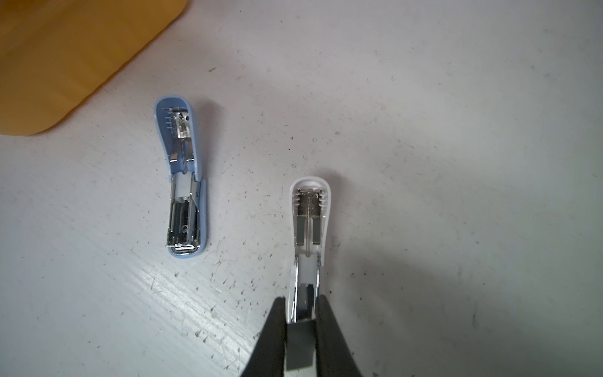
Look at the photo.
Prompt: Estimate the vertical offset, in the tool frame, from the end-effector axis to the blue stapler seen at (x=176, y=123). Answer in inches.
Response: 2.1 inches up

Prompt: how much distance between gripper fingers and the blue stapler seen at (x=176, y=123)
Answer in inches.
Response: Approx. 5.8 inches

